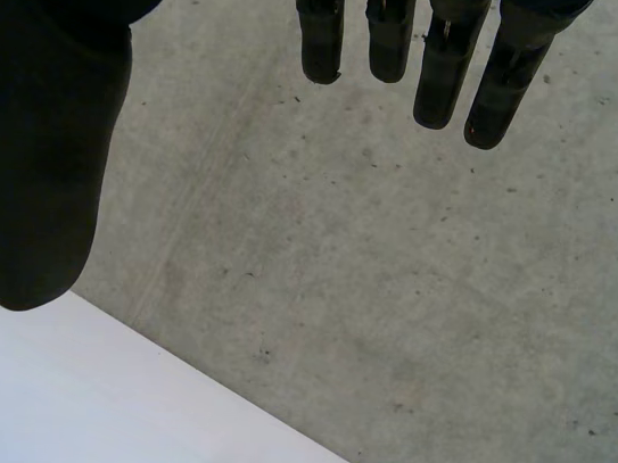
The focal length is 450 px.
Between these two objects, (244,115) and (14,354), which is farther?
(244,115)

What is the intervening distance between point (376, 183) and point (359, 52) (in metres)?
0.19

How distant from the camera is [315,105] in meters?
0.64

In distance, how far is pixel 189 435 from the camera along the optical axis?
0.53m

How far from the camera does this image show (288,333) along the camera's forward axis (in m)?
0.65

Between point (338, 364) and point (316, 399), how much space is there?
62 millimetres

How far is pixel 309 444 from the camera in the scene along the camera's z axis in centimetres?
62.7

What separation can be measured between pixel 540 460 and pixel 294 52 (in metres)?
0.66

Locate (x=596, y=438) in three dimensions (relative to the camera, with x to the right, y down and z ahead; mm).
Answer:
(381, 275, 591)

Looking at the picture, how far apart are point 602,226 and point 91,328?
70.8 centimetres

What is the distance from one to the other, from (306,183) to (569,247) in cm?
36.3

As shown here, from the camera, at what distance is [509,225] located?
60.6 cm

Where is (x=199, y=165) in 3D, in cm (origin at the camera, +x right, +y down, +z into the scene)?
(-16.3, -9.8, 66.9)

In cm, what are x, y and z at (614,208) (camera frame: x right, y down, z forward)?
(39.8, -3.0, 58.8)

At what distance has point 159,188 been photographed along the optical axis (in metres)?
0.68

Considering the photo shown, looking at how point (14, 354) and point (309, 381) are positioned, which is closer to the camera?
point (14, 354)

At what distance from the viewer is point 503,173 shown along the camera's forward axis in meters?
0.61

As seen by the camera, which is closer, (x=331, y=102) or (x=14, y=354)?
(x=14, y=354)

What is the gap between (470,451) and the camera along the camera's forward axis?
61.3cm

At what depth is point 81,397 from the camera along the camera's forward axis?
497mm

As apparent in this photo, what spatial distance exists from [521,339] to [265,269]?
0.36m
